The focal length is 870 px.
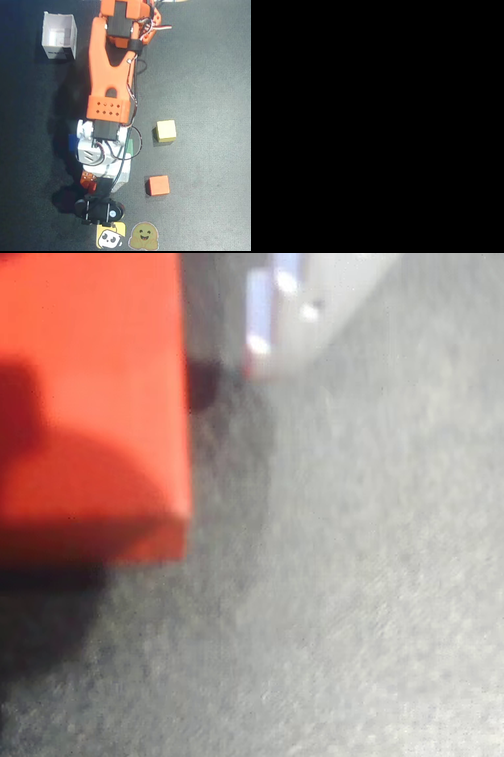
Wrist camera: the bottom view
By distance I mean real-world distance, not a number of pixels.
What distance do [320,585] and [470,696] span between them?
0.025 meters

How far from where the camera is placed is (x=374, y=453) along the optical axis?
121mm

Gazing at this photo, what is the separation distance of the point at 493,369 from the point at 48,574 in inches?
2.75

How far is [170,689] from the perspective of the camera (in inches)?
4.43

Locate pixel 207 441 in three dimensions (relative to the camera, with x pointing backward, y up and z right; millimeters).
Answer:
(-120, 9, -6)

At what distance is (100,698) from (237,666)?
0.060 feet

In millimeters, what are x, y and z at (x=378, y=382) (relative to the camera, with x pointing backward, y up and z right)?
(-123, 18, 18)

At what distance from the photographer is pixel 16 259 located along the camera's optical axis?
0.090 meters

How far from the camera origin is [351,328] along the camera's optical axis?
125 mm

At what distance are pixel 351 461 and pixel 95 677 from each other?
0.046 meters

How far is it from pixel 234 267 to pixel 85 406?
0.151 feet

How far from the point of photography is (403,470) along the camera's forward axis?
121mm

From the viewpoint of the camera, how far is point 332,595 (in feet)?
0.383

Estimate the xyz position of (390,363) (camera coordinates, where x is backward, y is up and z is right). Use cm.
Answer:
(-12.4, 2.1, 2.0)

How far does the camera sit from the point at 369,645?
116mm

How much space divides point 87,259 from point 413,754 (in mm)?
74

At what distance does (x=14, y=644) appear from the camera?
11.2 cm

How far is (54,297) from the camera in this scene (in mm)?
90
